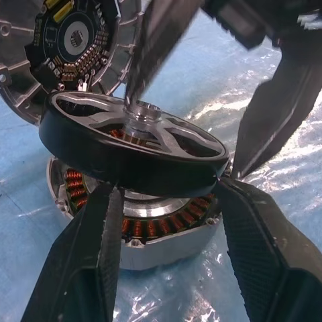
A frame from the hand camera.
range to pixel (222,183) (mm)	100
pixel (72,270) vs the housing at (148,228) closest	pixel (72,270)
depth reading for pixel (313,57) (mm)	113
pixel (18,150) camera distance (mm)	166
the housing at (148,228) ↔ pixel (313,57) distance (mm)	101
